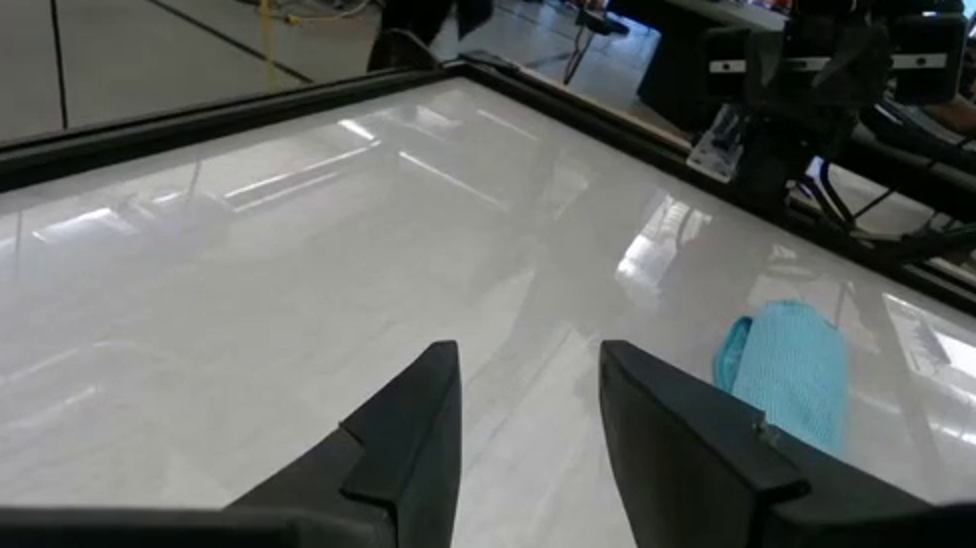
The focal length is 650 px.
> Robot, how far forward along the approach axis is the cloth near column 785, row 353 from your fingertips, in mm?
Roughly 241mm
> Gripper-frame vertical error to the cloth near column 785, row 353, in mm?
121mm down
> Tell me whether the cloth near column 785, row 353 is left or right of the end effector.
Right
